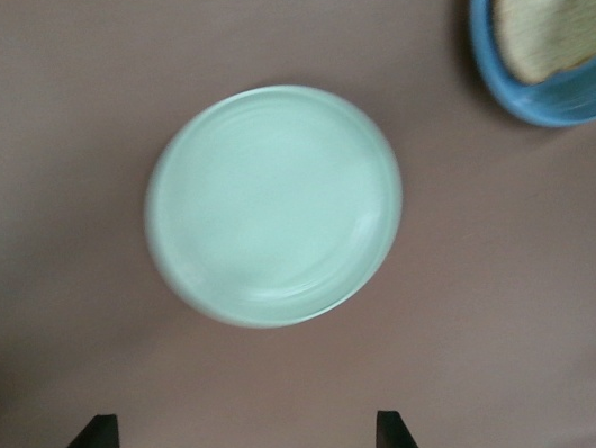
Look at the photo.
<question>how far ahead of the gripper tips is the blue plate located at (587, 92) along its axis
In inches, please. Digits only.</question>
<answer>8.6</answer>
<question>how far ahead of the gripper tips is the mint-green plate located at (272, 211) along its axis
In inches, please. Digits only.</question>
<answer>8.3</answer>
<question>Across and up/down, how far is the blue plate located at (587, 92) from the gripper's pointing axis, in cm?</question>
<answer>right: 27.1, up: 18.3</answer>
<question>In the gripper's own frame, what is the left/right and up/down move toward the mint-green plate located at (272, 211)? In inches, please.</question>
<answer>right: 0.2, up: 3.3</answer>
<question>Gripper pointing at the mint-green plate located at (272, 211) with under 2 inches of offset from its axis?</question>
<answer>nope</answer>
